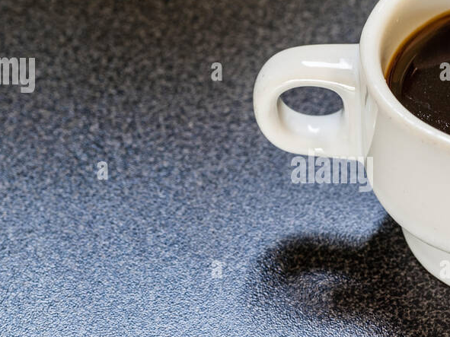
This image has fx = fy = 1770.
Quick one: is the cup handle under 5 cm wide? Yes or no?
yes
